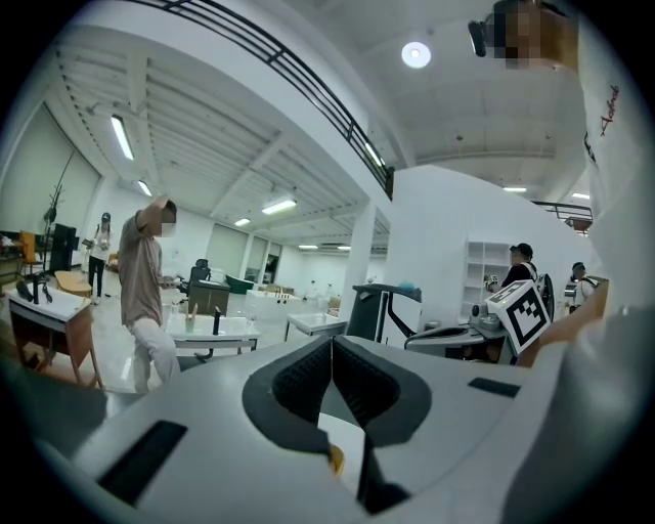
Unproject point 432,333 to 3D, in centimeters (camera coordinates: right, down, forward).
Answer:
(17.1, 12.4, 21.5)

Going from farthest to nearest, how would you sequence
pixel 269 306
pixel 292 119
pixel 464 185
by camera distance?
pixel 269 306 → pixel 464 185 → pixel 292 119

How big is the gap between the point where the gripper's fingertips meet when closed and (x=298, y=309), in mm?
4614

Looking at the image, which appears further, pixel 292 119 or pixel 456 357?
pixel 292 119

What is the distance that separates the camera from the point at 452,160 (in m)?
4.214

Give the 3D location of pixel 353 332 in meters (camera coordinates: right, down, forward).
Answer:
(0.251, 0.759, 1.491)

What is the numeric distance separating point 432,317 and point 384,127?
14.454 ft

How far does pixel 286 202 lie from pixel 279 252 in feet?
10.681

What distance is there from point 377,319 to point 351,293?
0.759 m

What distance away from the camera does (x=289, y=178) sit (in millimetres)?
2518

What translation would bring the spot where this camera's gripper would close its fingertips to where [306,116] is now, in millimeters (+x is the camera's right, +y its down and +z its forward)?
(-239, -1510, 1134)

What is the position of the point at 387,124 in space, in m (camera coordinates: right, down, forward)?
(1.449, -3.345, 3.006)

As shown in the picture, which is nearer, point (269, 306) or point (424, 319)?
point (424, 319)

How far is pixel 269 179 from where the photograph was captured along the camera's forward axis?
2.514 m

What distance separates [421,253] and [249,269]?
5159mm

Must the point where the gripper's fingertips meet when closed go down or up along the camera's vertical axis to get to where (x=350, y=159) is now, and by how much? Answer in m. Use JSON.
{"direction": "up", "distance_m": 1.380}

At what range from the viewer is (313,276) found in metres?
5.868

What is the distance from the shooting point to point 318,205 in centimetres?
338.8

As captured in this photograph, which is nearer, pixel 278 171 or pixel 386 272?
pixel 278 171

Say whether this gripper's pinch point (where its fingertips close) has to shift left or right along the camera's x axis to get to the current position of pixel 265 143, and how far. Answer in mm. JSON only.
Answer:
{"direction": "left", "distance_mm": 859}

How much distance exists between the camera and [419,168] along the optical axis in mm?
2810

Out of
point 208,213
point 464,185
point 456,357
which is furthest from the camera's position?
point 208,213

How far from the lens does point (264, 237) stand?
545.6 cm

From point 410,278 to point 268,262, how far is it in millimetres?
4602

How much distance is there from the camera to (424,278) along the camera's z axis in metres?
2.342

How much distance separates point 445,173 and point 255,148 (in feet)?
11.211

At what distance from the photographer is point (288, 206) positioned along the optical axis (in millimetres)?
2841
